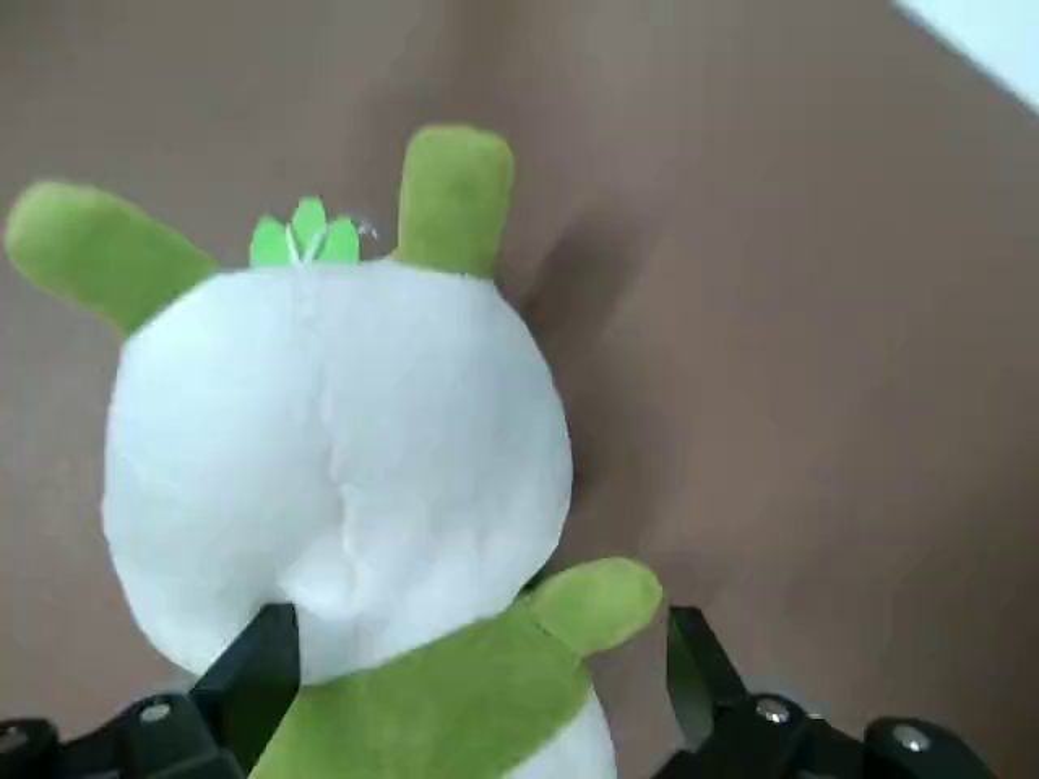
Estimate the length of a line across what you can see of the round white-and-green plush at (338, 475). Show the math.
Physical size ≈ 12.3 cm
Edges: (112, 552), (559, 400)
Size in the image = sqrt((559 - 112)^2 + (552 - 400)^2) = 472 px
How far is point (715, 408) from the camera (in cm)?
24.5
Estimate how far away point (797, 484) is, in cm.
24.3
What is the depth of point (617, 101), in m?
0.256
